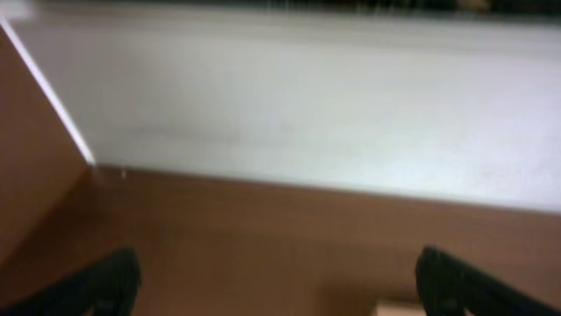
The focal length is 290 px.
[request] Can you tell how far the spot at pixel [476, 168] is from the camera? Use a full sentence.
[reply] The spot at pixel [476, 168] is at a depth of 62.6 cm.
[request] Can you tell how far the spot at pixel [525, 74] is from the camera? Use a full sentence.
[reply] The spot at pixel [525, 74] is at a depth of 47.3 cm.
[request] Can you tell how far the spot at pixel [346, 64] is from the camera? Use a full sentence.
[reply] The spot at pixel [346, 64] is at a depth of 50.5 cm.
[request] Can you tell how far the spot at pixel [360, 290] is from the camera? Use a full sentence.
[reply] The spot at pixel [360, 290] is at a depth of 53.1 cm.
